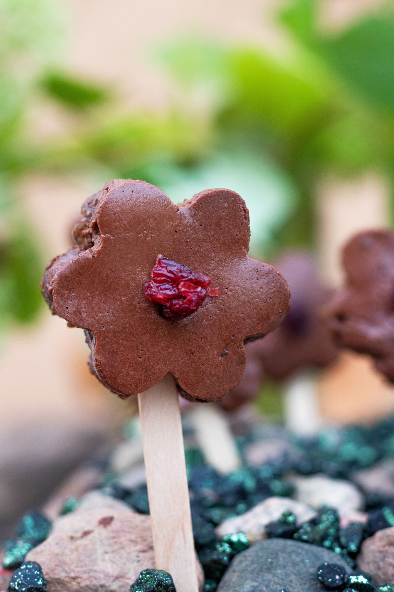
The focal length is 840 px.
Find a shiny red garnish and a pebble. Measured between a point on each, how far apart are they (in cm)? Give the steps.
Shiny red garnish: at (177, 288), depth: about 18.1 cm
Pebble: at (264, 518), depth: about 21.3 cm
Gap in the image plane: about 6.2 cm
Depth gap = 21.3 - 18.1 = 3.2 cm
Total distance = sqrt(gap in the image plane^2 + depth gap^2) = sqrt(6.2^2 + 3.2^2) = 7.0 cm
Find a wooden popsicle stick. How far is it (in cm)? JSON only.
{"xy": [215, 437], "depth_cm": 26.8}
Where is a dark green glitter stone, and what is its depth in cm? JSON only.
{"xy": [33, 528], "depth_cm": 22.0}
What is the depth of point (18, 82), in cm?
34.4
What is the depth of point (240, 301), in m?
0.19
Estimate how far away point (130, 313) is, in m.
0.18
